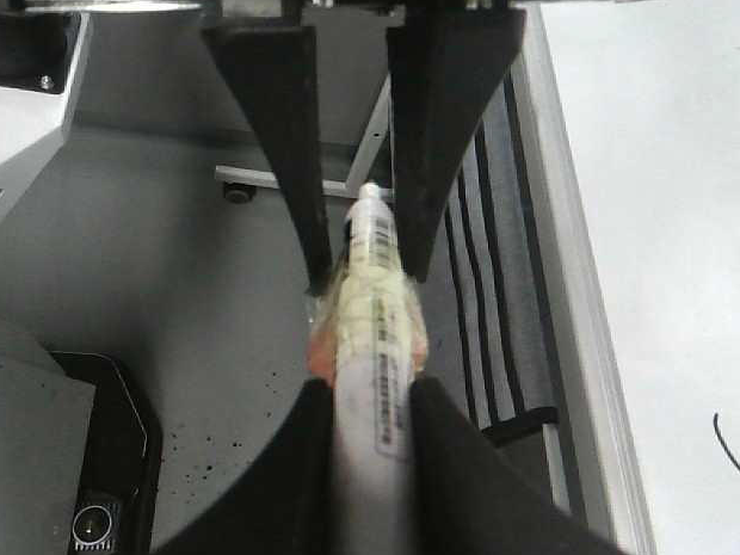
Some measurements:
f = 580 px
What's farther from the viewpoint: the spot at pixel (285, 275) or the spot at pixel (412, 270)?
The spot at pixel (285, 275).

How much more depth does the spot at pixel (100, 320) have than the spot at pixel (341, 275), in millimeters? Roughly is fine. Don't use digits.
Nine hundred thirty-seven millimetres.

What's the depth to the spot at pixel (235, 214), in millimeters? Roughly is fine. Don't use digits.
One thousand two hundred thirty-three millimetres.

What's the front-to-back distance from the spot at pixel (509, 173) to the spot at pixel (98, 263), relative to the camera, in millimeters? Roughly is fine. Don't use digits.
Six hundred sixteen millimetres.

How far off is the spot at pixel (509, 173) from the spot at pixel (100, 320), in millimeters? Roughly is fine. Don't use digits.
Eight hundred fifty-one millimetres.

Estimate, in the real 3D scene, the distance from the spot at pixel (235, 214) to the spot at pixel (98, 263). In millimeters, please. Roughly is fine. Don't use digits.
Two hundred seventy-nine millimetres.

